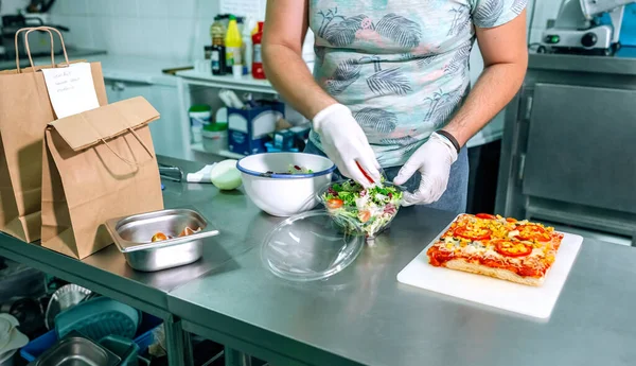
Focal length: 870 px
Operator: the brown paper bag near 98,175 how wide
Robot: 23 centimetres
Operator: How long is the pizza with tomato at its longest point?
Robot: 21 centimetres
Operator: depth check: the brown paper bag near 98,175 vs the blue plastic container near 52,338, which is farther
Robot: The blue plastic container
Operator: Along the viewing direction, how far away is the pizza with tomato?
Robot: 144 centimetres
